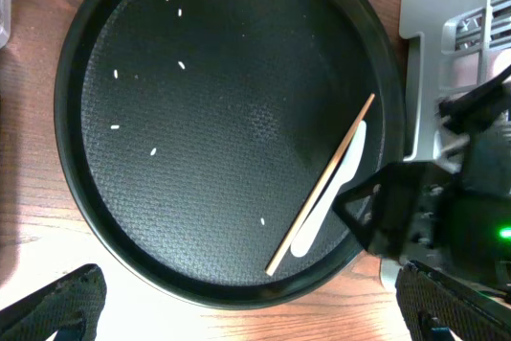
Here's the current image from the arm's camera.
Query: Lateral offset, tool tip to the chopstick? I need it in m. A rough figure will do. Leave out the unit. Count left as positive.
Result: -0.10
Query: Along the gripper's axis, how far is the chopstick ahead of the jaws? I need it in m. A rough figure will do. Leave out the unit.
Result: 0.25
